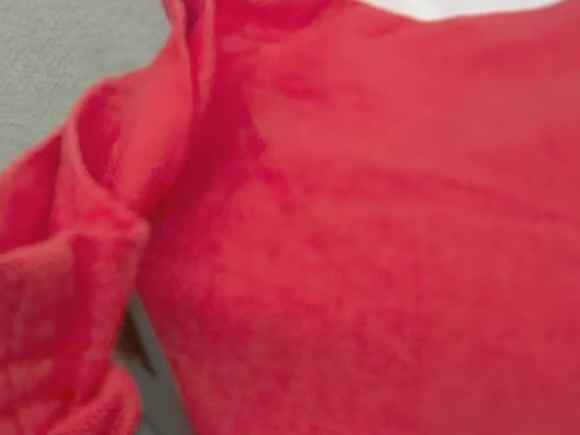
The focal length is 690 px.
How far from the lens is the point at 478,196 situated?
15.2 cm

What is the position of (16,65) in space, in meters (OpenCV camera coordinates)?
(-0.111, -0.065, 0.270)

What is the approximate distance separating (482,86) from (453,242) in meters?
0.048

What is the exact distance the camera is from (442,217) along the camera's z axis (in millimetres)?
149

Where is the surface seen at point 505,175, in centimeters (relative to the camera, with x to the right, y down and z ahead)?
(4.1, -0.8, 15.5)

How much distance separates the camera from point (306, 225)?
151 millimetres

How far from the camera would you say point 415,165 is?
0.160 meters

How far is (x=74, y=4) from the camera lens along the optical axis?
303 millimetres

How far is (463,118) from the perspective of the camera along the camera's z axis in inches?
6.61

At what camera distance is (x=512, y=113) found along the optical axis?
6.59 inches

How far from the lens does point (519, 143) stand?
0.161 meters

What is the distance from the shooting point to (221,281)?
141 millimetres

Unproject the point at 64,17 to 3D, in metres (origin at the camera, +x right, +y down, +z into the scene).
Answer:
(-0.098, -0.091, 0.296)
